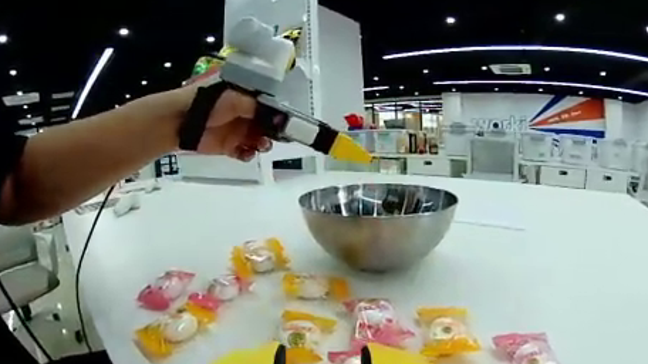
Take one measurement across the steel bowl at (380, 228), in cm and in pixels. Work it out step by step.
Actual size ≈ 15.6 cm
Edges: (309, 227), (449, 227)
Size in pixels = 449 - 309 = 140 px
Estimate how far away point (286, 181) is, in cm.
118.8
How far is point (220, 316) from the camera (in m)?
0.271
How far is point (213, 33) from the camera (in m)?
3.880
